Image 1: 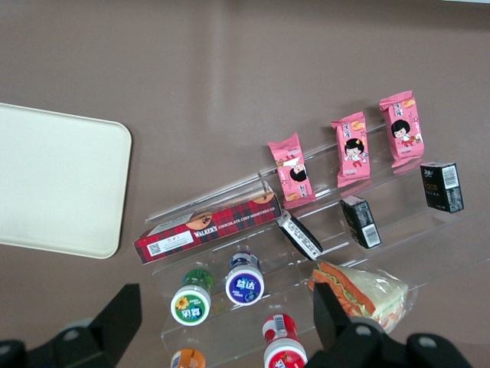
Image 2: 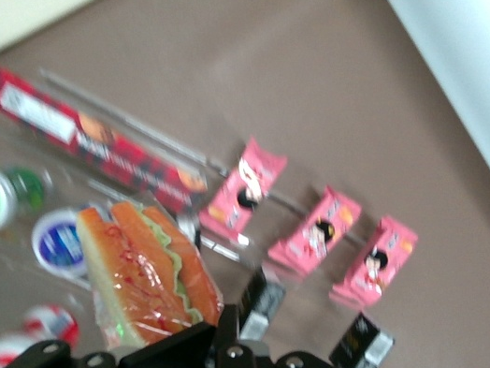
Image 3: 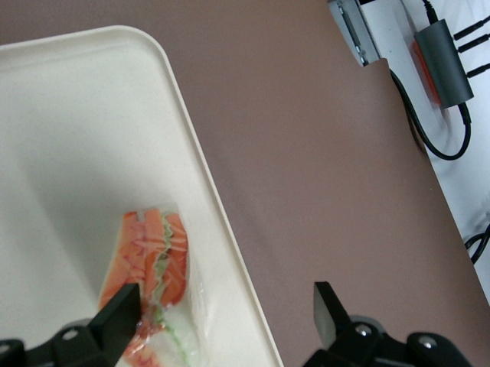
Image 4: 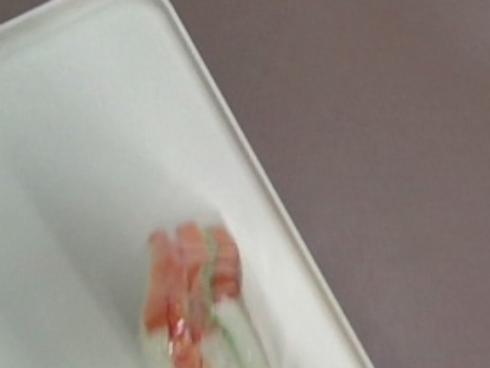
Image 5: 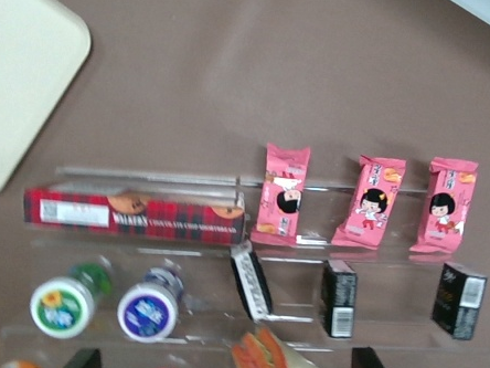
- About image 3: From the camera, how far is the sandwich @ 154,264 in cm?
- That's 18.3 cm.
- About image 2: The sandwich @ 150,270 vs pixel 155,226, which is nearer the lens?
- Looks like the sandwich @ 150,270.
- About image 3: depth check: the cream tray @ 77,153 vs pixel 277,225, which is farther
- The more distant is pixel 277,225.
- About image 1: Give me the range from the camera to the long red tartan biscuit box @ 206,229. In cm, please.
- 46.5 cm, roughly.
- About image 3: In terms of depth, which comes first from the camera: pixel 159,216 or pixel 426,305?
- Pretty sure it's pixel 159,216.
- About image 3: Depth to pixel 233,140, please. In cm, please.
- Maybe 27.0 cm.
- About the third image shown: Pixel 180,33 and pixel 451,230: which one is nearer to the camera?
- Pixel 180,33 is closer to the camera.
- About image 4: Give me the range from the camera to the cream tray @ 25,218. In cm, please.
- Depth: 39.8 cm.
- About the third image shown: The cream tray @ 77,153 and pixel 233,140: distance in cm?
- I get 12.7 cm.
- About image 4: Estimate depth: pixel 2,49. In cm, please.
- 41.1 cm or so.
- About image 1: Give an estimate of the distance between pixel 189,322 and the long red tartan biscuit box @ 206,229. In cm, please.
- They're about 13.6 cm apart.
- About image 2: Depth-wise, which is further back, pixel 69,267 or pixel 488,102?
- The more distant is pixel 488,102.
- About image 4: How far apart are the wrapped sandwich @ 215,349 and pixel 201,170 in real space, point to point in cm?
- Straight line: 10.8 cm.
